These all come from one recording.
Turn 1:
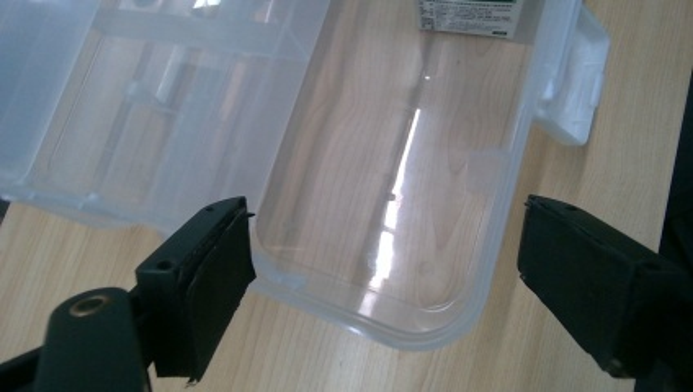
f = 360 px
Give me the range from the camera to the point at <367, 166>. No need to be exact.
I'd estimate 287 mm.

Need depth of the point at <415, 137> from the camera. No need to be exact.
About 280 mm.

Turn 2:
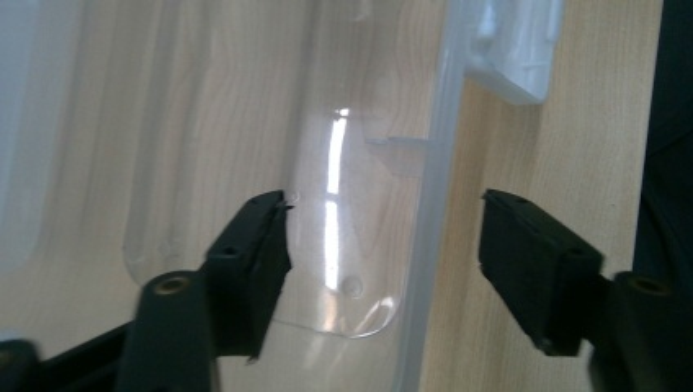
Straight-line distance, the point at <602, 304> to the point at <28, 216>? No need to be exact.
Estimated: 317 mm.

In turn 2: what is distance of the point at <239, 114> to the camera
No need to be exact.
212 mm, roughly.

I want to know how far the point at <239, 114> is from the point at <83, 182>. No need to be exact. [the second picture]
I'd say 118 mm.

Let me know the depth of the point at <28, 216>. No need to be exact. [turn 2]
240 mm from the camera.

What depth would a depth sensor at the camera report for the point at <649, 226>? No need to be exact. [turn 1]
Roughly 224 mm.

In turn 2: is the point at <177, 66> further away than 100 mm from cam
Yes

